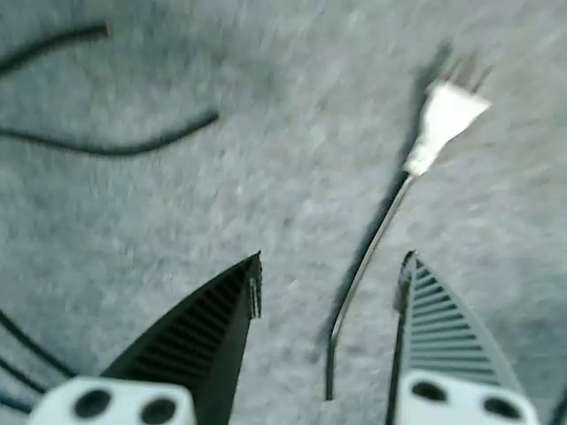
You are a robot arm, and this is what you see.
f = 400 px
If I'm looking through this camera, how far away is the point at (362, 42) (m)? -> The camera is 0.207 m from the point at (362, 42).
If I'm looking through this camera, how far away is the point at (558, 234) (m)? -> The camera is 0.196 m from the point at (558, 234).
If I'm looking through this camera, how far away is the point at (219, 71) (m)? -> The camera is 0.218 m from the point at (219, 71).
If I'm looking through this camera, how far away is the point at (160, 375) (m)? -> The camera is 0.085 m from the point at (160, 375).
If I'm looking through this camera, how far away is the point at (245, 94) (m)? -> The camera is 0.218 m from the point at (245, 94).
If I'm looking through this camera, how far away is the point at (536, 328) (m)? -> The camera is 0.203 m from the point at (536, 328).
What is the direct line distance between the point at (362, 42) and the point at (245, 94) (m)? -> approx 0.066 m
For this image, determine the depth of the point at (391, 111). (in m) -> 0.206 m.
